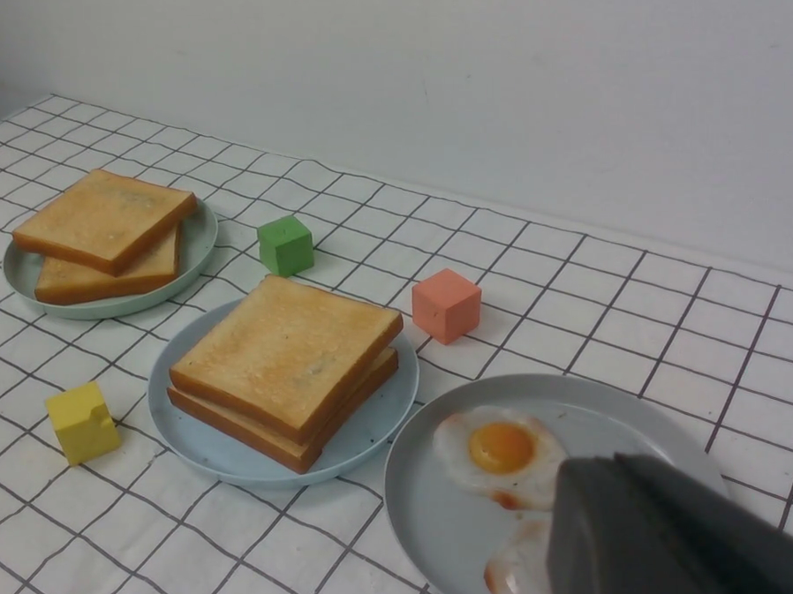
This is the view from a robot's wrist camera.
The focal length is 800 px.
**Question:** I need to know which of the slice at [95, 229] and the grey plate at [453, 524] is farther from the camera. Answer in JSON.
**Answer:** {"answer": "slice"}

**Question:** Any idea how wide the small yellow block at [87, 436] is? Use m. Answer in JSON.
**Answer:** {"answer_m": 0.036}

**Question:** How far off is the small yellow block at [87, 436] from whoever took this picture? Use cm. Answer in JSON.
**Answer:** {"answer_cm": 52.0}

